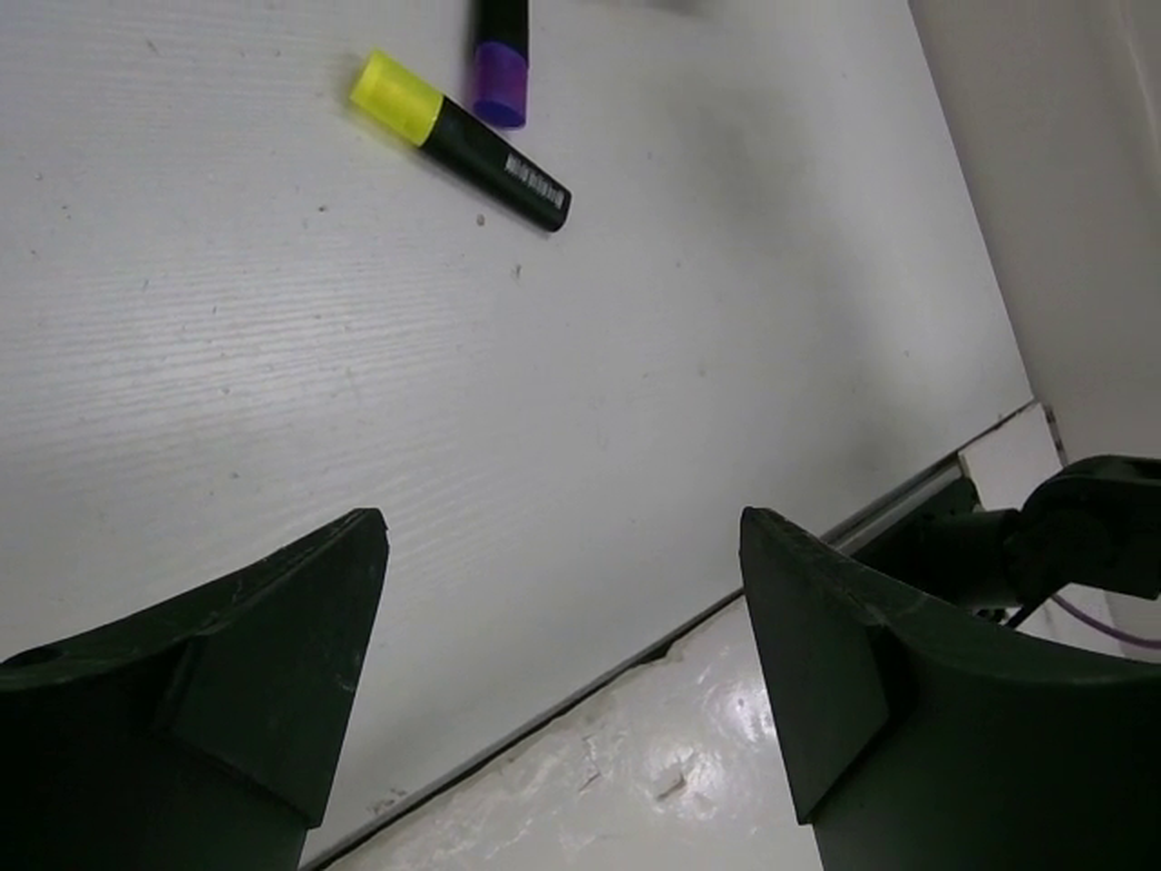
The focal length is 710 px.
For my lab report, what is the width of the yellow-capped black highlighter? (Unit: cm) Roughly is fine. Digits only.
Answer:
2
What's the z-distance of the purple marker from the camera? (Unit: cm) Roughly is fine. Digits only.
Answer:
32
Need the yellow-capped black highlighter's length. (Unit: cm) Roughly is fine. Digits only.
Answer:
10
What's the camera's distance to the yellow-capped black highlighter? (Unit: cm) Roughly is fine. Digits only.
Answer:
28
